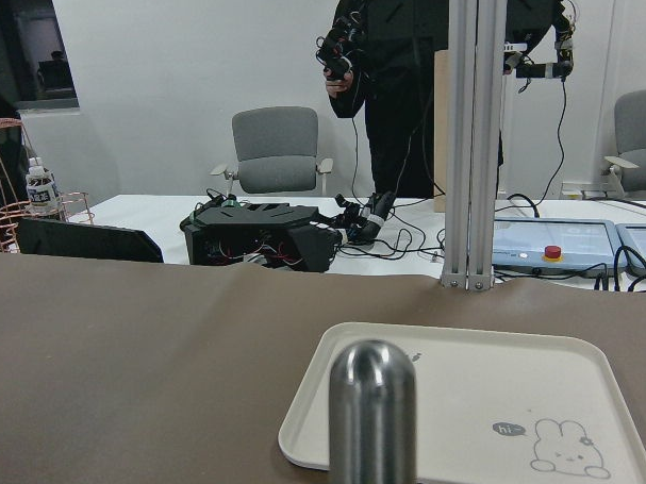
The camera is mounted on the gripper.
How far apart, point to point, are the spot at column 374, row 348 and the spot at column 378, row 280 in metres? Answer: 0.626m
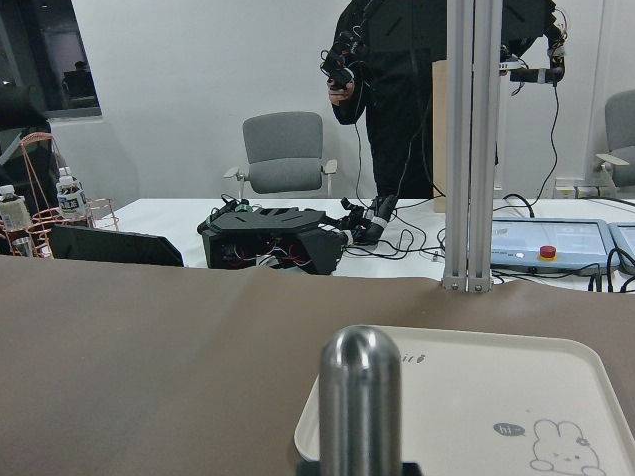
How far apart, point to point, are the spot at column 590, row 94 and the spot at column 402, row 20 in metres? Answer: 1.623m
